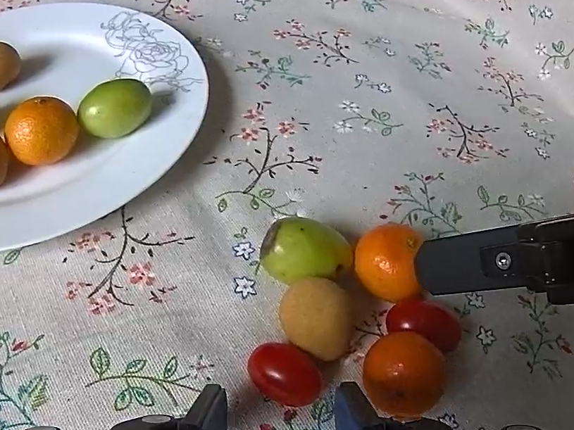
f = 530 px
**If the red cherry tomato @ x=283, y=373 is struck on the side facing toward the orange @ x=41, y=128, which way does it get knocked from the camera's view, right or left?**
right

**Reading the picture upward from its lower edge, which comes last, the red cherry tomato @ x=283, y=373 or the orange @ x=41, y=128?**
the orange

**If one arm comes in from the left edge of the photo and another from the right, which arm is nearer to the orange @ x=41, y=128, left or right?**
left

